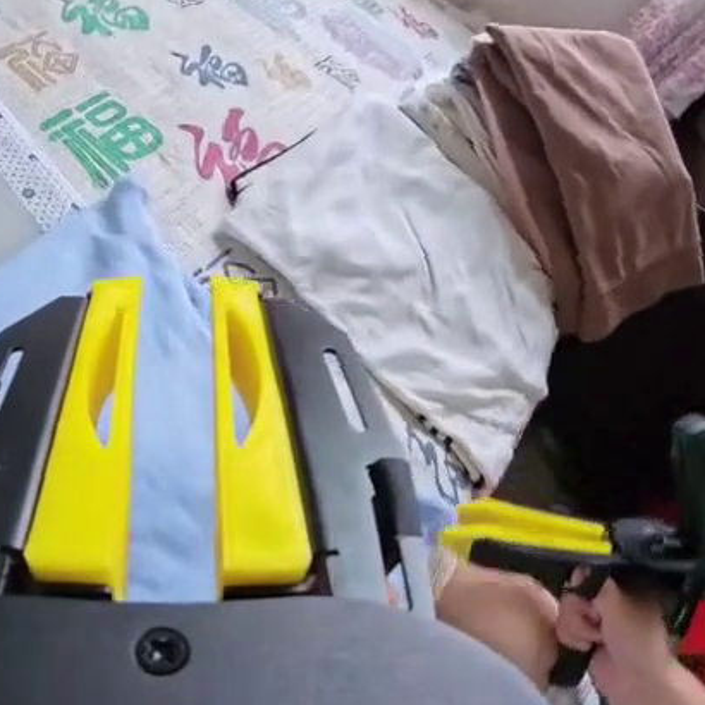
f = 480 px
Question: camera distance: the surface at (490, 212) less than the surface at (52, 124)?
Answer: Nope

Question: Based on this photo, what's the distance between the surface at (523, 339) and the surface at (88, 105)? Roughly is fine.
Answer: Around 21 inches

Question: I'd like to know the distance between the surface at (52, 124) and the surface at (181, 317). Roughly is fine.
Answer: Around 9 inches

